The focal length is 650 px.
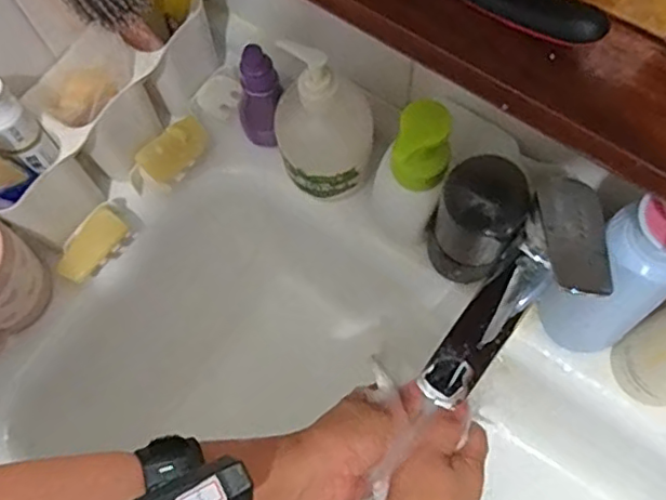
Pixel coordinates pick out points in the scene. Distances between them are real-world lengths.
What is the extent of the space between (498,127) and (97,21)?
12.78 inches

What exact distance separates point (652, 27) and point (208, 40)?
41.8cm

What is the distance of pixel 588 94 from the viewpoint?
0.270 m

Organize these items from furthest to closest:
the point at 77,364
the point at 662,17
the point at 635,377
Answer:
the point at 77,364, the point at 635,377, the point at 662,17

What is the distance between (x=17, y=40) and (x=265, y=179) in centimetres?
23.7

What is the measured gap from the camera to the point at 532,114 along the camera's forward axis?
0.274 meters

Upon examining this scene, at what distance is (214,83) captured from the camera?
618mm

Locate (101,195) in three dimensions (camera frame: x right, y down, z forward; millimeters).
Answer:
(-212, -50, 594)

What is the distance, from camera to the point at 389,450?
1.518 ft

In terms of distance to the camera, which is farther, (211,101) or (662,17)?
(211,101)

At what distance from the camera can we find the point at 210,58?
24.13 inches

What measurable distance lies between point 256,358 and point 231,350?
0.092 ft

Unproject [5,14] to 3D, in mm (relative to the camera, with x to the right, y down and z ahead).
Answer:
(-240, -173, 477)

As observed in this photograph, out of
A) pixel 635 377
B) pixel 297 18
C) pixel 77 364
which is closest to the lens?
pixel 635 377

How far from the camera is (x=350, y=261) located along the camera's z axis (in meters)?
0.681

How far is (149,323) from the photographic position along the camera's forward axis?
638 millimetres

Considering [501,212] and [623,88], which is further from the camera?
[501,212]

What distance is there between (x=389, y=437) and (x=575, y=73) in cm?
27.7

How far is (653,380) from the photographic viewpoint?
1.594 ft

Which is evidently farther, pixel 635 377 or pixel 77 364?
pixel 77 364

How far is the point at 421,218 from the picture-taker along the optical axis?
0.524 metres

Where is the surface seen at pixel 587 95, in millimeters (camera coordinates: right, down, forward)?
(106, -64, 270)

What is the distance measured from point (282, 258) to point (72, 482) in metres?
0.346
